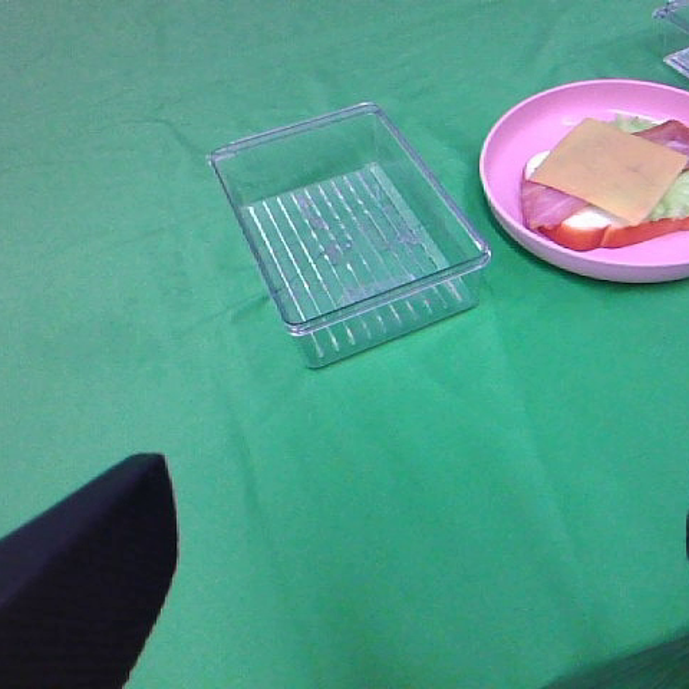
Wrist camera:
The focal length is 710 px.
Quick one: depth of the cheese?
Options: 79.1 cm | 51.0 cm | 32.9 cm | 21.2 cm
51.0 cm
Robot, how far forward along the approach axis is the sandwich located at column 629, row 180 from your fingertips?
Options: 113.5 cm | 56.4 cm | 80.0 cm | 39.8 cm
39.8 cm
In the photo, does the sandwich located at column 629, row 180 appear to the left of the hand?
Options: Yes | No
No
